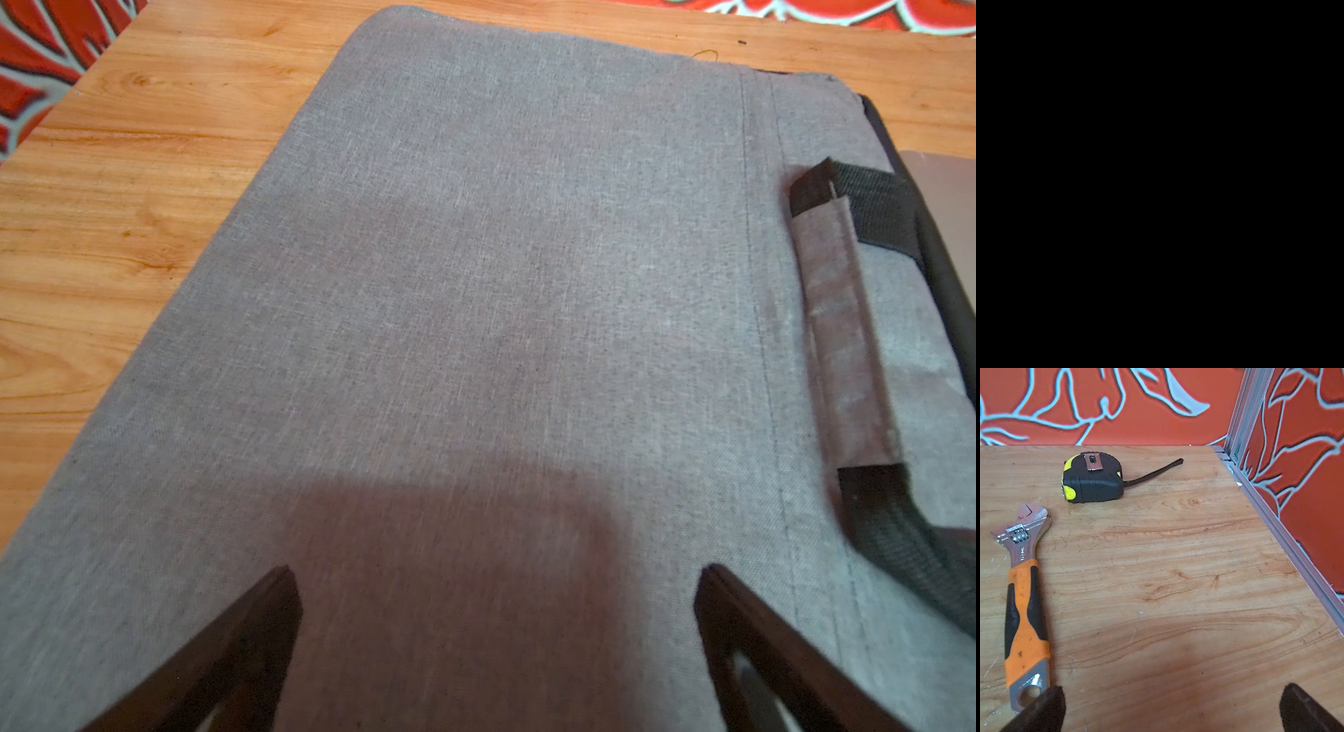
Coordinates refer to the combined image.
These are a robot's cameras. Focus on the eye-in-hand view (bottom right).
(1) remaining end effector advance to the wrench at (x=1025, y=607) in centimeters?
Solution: roughly 9.2 cm
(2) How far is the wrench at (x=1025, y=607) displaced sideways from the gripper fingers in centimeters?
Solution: 12.5 cm left
